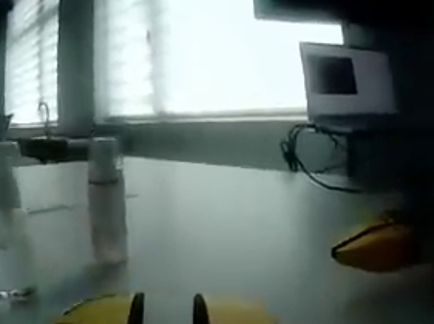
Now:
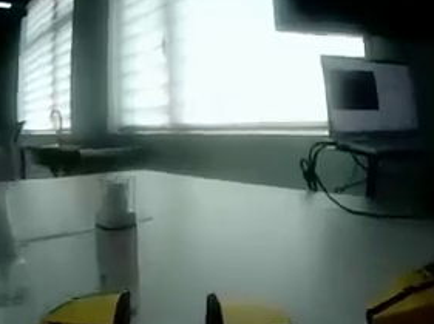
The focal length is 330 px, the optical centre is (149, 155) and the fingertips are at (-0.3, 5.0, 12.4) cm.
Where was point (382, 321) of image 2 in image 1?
[345, 255]
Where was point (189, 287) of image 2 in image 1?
[175, 266]
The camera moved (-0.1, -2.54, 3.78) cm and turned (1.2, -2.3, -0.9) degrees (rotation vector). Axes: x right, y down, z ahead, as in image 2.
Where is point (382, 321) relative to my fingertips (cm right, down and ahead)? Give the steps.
In image 1: (345, 255)
Lens distortion: too large to triangulate
Depth ≈ 14.1 cm
Right of the camera ≈ 13.9 cm
Down from the camera ≈ 10.0 cm
Offset = (right, down, depth) − fingertips = (13.9, 10.0, 14.1) − (-0.3, 5.0, 12.4) = (14.2, 5.0, 1.7) cm
Would the fingertips close on that exact spot? no
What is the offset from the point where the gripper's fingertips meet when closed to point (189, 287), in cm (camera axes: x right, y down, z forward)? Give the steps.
In image 1: (175, 266)
Lens distortion: too large to triangulate
Depth ≈ 31.7 cm
Right of the camera ≈ 4.1 cm
Down from the camera ≈ 13.6 cm
Offset = (right, down, depth) − fingertips = (4.1, 13.6, 31.7) − (-0.3, 5.0, 12.4) = (4.4, 8.6, 19.3) cm
Would the fingertips close on that exact spot? no
